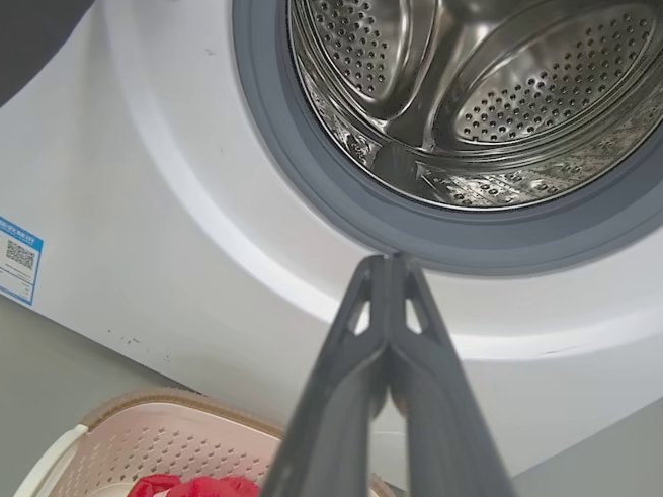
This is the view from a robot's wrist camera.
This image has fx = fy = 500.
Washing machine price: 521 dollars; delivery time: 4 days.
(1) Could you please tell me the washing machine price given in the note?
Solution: 521 dollars
(2) Which is at less depth: point (40,14) or the perforated steel drum at pixel (520,62)?
Solution: Point (40,14).
(3) How far into the scene is point (46,189), counting from the camera?
Solution: 0.434 metres.
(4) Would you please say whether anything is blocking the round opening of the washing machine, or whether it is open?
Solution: The round opening is open, with the inside of the drum in plain view.
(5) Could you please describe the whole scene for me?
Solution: The photo looks towards the front of a white washing machine with a grey ring around its metal drum. A grey gripper reaches in from the bottom edge, and a pale pink basket holding some fabric sits at the lower left. A blue and white label with a square code is stuck on the machine at the left.
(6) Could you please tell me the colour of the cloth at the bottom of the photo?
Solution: Red
